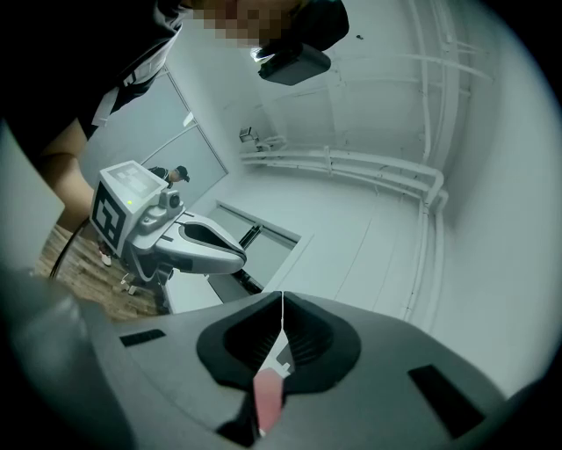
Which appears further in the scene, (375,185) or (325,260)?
(375,185)

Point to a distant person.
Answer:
(178, 174)

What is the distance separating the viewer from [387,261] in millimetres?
968

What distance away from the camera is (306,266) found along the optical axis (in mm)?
1182

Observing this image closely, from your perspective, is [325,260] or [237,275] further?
[237,275]

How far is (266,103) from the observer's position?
2.060 m

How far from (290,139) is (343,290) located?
2.741 meters

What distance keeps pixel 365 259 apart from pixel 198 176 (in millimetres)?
2831

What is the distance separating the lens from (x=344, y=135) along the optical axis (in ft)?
5.931

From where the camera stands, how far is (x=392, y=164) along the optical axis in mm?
1117

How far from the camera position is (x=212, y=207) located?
2539mm

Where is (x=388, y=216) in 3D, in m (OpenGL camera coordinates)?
(1.124, 0.104, -1.215)

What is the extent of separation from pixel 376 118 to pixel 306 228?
1888 mm

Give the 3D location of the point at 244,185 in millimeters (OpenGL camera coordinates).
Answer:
(-795, 829, -2538)

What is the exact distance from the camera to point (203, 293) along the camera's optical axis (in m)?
0.981

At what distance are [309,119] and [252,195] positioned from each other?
5.495ft

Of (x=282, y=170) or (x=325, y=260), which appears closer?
(x=325, y=260)

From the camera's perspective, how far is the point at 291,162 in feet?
6.361
